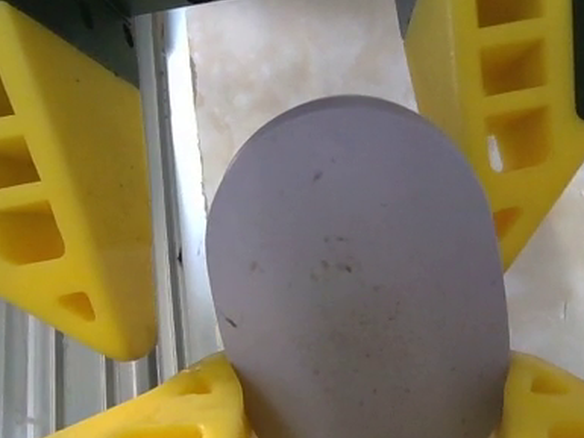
Query: What distance is the lavender case at <355, 285> from the camera at, in m? Number only.
Result: 0.080
Query: what is distance of the spot at pixel <35, 291> to the camera
In m, please. Number only.
Result: 0.101
Query: What's the 3D distance the spot at pixel <35, 291> to the lavender case at <355, 285>, in m? Number only.
Result: 0.054
Query: Can you see whether the spot at pixel <451, 187> or the spot at pixel <254, 112> is farther from the camera?
Result: spot at pixel <254, 112>
Query: what depth is the spot at pixel <5, 214> at
In m, please. Number only.
Result: 0.098
Query: Depth reading at the spot at pixel <507, 188>, in m? Number only.
Result: 0.094
Query: What is the depth value of the spot at pixel <383, 241>, in m? Number only.
Result: 0.078
